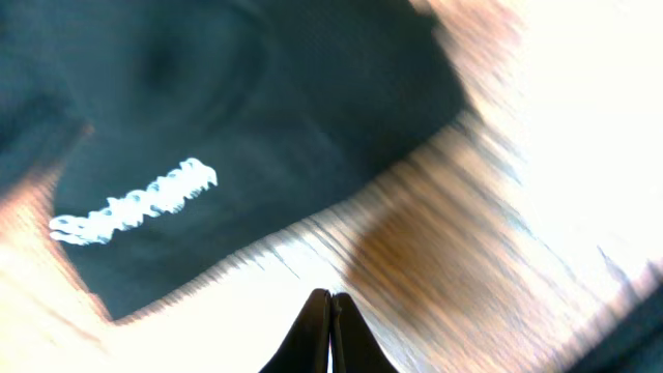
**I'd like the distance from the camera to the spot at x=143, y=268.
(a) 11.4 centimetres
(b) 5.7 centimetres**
(a) 11.4 centimetres

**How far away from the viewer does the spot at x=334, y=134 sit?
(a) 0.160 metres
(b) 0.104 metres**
(b) 0.104 metres

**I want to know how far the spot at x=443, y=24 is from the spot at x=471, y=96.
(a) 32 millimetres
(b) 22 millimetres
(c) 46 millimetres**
(b) 22 millimetres

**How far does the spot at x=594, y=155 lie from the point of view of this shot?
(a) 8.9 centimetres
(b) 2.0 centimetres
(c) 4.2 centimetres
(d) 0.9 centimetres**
(a) 8.9 centimetres

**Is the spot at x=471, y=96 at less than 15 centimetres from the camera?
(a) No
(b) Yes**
(b) Yes

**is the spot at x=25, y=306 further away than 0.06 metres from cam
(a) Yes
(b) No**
(a) Yes

